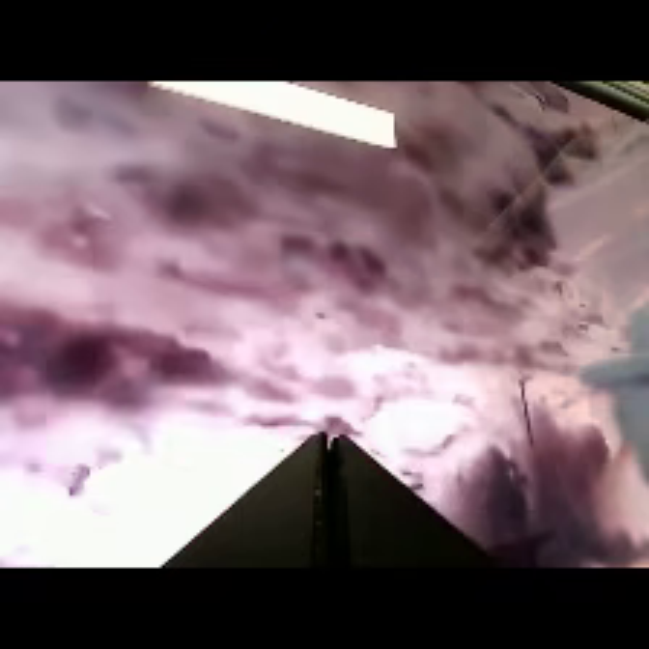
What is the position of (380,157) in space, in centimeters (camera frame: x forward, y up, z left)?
(78.4, 20.1, -8.7)

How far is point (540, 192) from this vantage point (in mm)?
907

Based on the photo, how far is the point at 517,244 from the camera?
84.3 centimetres

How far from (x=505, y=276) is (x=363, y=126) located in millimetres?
239

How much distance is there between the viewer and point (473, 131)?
0.89 metres

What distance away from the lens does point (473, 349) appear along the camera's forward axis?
2.437 ft

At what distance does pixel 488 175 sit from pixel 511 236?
8.8 centimetres

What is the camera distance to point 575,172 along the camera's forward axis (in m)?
0.96

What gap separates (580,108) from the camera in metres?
1.04

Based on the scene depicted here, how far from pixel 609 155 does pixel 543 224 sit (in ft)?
0.79

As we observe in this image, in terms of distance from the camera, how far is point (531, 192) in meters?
0.90

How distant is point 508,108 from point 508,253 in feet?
0.81

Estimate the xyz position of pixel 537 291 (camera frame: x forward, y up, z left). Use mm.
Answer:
(830, 53, -279)

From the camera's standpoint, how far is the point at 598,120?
105.5cm

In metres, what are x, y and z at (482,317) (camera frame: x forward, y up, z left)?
(0.768, 0.020, -0.197)

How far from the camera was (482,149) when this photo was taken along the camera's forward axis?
34.92 inches
